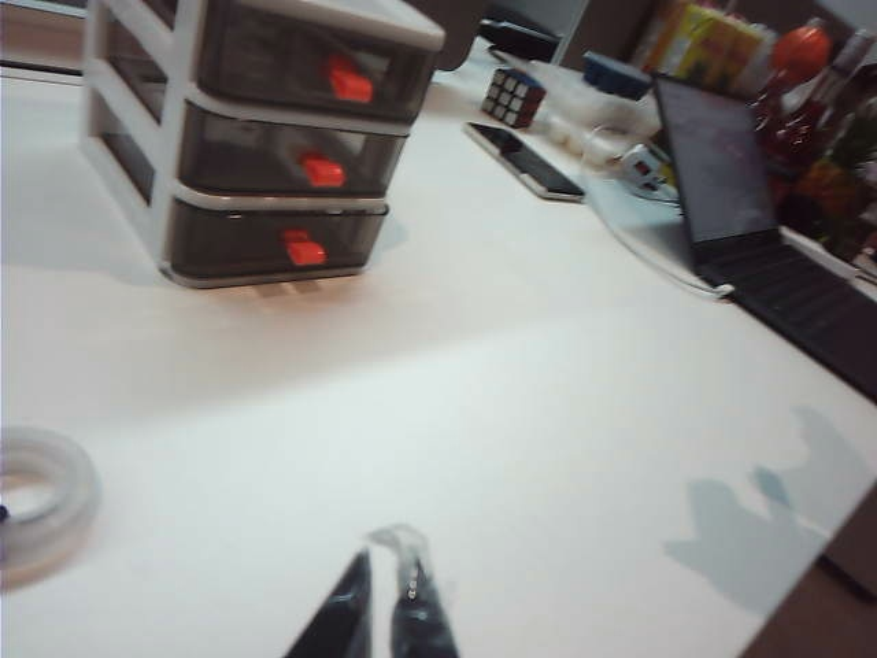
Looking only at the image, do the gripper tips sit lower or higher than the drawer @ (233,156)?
In the image, the gripper tips appear lower than the drawer @ (233,156).
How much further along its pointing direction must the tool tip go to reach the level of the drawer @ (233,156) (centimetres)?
25.1 cm along the approach axis.
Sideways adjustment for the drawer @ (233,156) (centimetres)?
From here, 10.2 cm left.
